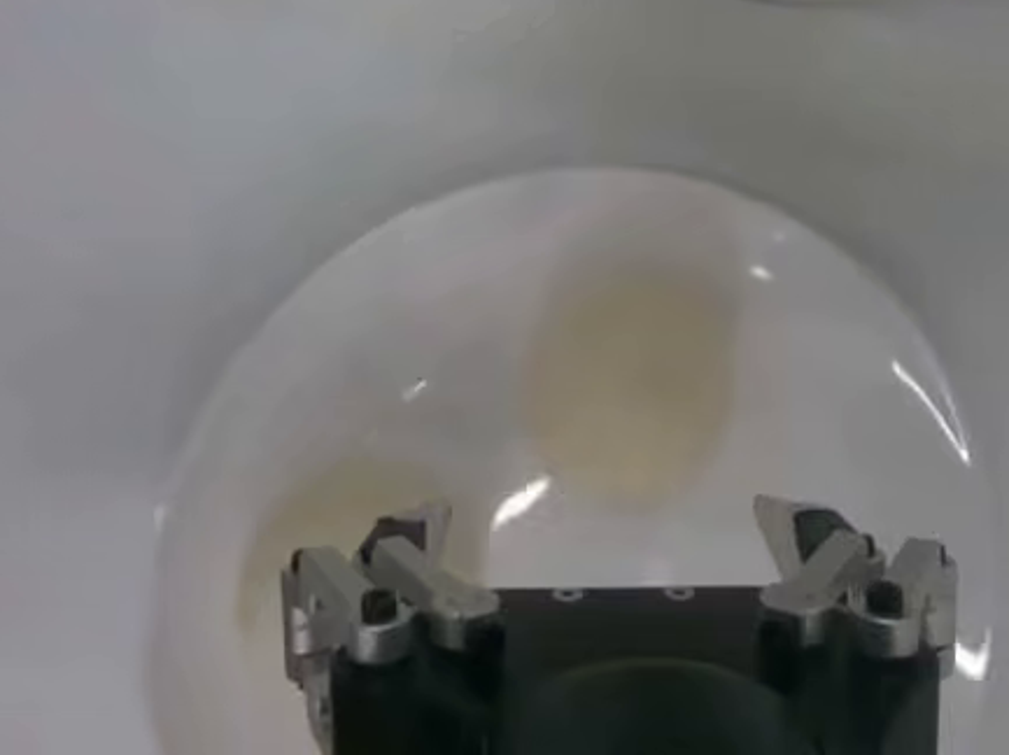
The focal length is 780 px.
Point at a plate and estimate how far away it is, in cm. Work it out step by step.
Position in the image: (879, 401)
Edge pixels: (174, 496), (947, 391)
Size in the image = sqrt((947 - 174)^2 + (496 - 391)^2) = 780 px
True size ≈ 29.2 cm
Distance from the camera = focal length * true size / size in the image = 780 * 29.2 / 780 = 29.2 cm
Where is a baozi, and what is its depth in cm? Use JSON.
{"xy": [623, 378], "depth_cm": 29.0}
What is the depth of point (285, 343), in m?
0.261
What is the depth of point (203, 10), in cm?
26.6
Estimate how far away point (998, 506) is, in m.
0.324
